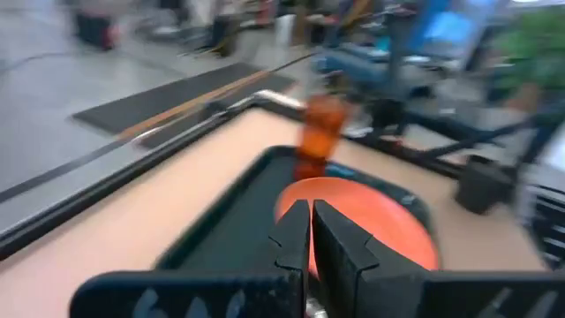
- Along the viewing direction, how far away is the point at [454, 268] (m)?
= 0.473
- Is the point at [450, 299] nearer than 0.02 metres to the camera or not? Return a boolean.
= False
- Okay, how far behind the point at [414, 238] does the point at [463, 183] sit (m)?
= 0.167
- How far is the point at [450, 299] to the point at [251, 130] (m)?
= 0.690
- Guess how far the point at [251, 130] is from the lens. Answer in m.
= 0.710
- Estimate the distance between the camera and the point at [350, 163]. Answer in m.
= 0.685
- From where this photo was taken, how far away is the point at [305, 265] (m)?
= 0.063
